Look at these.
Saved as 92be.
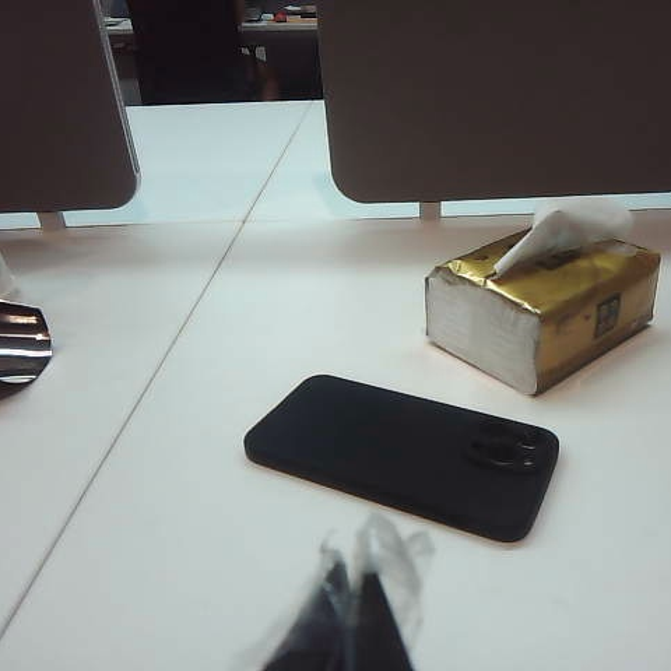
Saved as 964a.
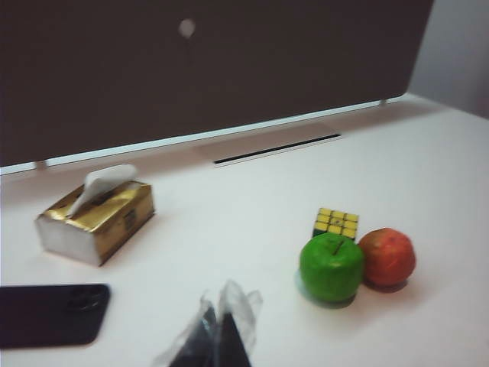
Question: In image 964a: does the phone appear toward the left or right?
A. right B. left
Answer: B

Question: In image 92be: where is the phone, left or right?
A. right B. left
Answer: A

